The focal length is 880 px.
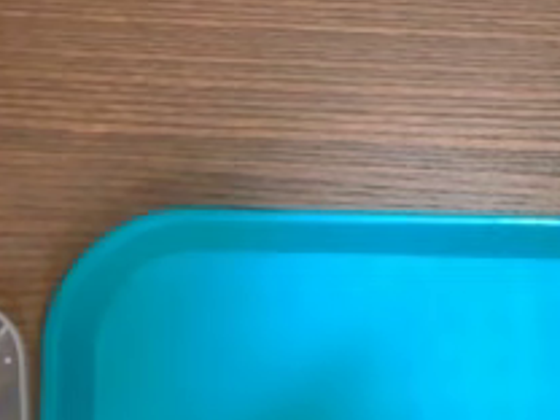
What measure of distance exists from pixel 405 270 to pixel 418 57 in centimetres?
8.2

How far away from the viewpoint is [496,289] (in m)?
0.32

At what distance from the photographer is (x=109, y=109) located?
1.083 ft

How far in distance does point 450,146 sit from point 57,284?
0.495ft

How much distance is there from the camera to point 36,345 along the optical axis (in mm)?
316

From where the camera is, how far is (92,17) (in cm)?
33.5

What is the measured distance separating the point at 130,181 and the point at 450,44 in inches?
5.13

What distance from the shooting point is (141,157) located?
32.8 cm

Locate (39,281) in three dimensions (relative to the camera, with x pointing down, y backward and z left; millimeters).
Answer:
(26, -321, 83)

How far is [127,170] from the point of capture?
1.072ft

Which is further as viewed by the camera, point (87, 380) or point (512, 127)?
point (512, 127)

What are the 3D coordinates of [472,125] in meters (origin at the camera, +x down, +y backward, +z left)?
(-0.032, -0.331, -0.074)

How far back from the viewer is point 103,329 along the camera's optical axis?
316 millimetres

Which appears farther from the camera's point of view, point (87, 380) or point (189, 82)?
point (189, 82)

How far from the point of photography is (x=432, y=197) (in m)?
0.33

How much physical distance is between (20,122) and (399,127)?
13.6 cm

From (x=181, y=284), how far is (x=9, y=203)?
0.217 ft

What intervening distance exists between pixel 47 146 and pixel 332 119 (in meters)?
0.10

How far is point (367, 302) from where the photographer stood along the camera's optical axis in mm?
319

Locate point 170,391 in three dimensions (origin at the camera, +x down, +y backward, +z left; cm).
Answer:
(6.4, -31.4, 3.7)
